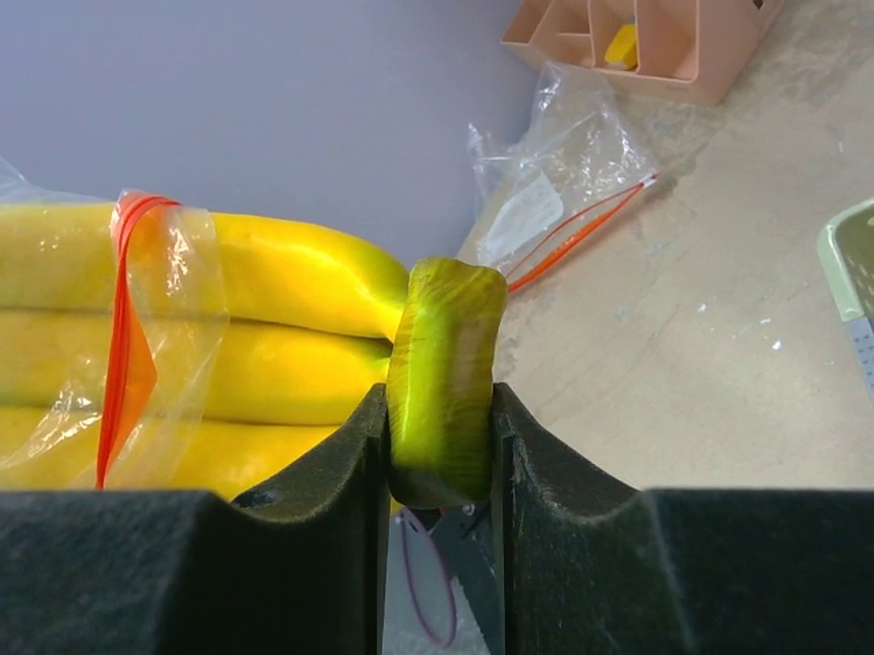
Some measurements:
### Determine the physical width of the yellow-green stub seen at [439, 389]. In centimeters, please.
2.3 cm

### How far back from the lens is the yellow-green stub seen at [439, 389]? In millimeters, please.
113 mm

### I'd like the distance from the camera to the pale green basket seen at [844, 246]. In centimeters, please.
30.1 cm

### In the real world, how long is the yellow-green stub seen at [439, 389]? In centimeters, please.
5.4 cm

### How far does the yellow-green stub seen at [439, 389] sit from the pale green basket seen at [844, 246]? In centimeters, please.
30.2 cm

